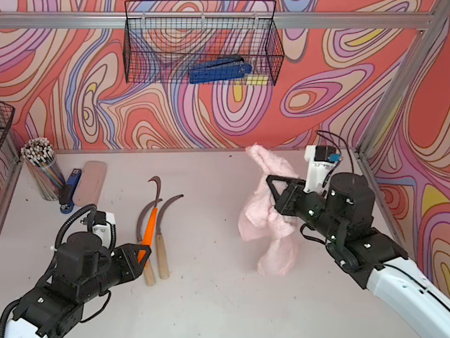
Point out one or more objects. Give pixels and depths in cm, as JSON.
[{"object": "blue tool in basket", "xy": [237, 68], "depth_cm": 87.5}, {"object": "cup of pencils", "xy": [39, 155], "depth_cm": 96.6}, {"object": "blue stapler", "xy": [74, 174], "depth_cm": 111.7}, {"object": "yellow item in basket", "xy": [252, 80], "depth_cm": 86.0}]
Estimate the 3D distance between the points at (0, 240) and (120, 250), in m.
0.522
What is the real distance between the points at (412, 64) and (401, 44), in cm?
6.7
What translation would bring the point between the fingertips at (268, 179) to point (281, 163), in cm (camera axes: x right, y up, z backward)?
2.4, 3.5, 1.6
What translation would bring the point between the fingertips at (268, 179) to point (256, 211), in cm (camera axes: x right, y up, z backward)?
-3.1, -6.4, 3.0
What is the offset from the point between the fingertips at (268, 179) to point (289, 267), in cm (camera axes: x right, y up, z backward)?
5.4, -19.2, -3.1
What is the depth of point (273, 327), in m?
0.864
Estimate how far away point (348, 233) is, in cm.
58.6
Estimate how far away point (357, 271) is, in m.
0.565
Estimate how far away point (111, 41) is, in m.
0.971
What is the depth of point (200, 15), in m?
0.904
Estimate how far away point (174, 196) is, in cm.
110.6
